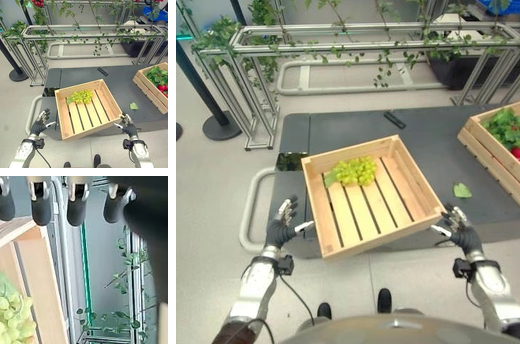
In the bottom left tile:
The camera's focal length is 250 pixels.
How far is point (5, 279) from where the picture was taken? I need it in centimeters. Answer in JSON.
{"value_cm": 37.6}

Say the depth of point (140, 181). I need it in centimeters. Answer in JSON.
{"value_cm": 5.9}

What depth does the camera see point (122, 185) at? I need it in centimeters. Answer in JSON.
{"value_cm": 6.6}

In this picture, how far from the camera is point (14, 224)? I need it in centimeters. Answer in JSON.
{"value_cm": 31.8}

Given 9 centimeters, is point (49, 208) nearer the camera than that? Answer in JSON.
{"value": false}

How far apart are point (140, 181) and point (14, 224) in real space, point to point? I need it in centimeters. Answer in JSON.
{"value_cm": 28.0}

